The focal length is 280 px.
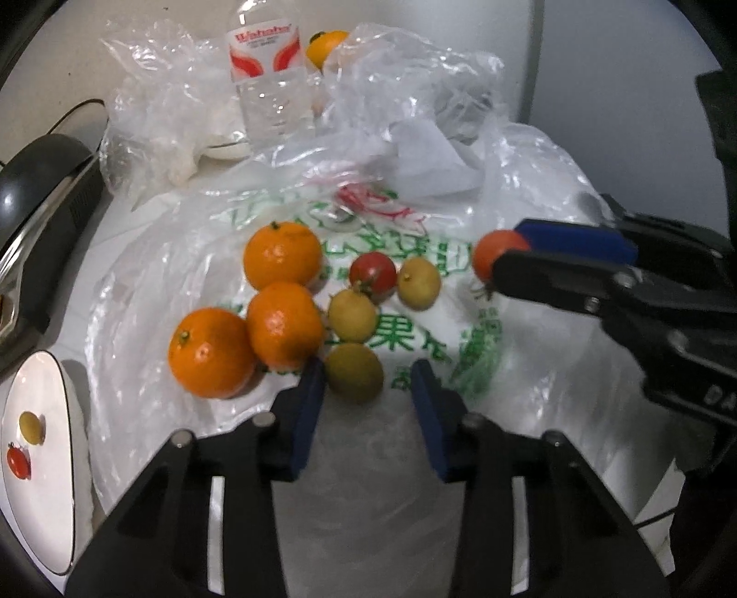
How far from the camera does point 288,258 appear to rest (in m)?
0.136

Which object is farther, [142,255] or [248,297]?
[248,297]

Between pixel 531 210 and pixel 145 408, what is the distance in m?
0.222

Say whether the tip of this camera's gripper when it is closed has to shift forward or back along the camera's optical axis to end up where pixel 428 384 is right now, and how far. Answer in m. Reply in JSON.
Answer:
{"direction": "back", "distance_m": 0.036}

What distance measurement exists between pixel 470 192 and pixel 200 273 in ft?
0.593

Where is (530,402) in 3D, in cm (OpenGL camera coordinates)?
(8.1, -5.2, -11.5)

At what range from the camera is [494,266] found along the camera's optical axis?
0.095 m

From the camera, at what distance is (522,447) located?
6.1cm

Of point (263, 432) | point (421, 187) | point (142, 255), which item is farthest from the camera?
point (421, 187)

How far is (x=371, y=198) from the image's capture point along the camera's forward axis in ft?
0.560

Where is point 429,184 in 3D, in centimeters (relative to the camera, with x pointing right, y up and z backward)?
(4.2, 7.4, -17.1)

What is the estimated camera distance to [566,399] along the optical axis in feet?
0.371

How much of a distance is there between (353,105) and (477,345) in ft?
0.548

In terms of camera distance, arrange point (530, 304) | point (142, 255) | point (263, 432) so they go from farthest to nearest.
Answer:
1. point (530, 304)
2. point (142, 255)
3. point (263, 432)

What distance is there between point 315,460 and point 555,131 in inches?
24.09

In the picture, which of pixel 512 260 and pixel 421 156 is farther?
pixel 421 156

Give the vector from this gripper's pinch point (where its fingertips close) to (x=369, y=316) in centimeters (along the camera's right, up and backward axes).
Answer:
(0.2, 2.6, -0.1)

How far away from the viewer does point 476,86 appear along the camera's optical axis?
14.7cm

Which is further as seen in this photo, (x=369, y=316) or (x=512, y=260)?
(x=369, y=316)

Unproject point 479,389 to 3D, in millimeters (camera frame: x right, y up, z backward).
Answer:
(54, -44, -122)

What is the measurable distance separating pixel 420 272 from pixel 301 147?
0.330 feet

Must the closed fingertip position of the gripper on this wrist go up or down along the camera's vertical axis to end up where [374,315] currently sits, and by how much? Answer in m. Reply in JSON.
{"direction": "up", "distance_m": 0.026}

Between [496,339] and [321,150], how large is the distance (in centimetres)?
14.1

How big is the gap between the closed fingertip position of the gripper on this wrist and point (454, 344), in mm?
48

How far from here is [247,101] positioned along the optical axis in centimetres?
16.8

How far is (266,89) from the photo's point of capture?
0.162 meters

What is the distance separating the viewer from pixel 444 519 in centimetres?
8.9
